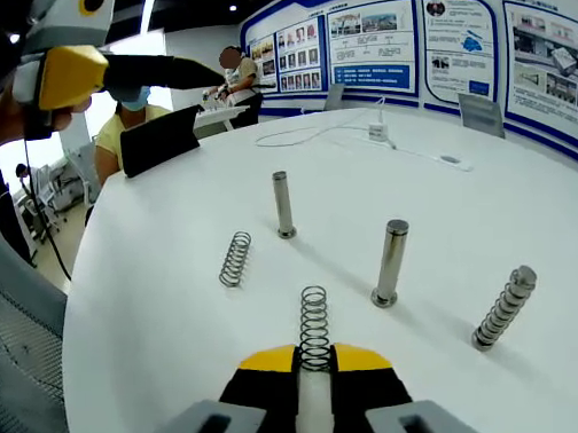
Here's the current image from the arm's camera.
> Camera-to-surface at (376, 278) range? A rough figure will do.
The camera is 16 centimetres from the surface at (376, 278).
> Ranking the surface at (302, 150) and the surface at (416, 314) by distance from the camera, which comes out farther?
The surface at (302, 150) is further away.
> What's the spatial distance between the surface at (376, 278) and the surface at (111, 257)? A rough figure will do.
Around 27 centimetres.
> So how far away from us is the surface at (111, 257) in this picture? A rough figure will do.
Looks like 22 centimetres.
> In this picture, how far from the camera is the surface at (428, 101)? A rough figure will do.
It's about 174 centimetres away.
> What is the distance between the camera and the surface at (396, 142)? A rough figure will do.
I'd say 48 centimetres.
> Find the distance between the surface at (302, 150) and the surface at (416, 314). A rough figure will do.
Best guess: 39 centimetres.
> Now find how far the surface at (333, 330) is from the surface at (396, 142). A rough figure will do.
I get 47 centimetres.
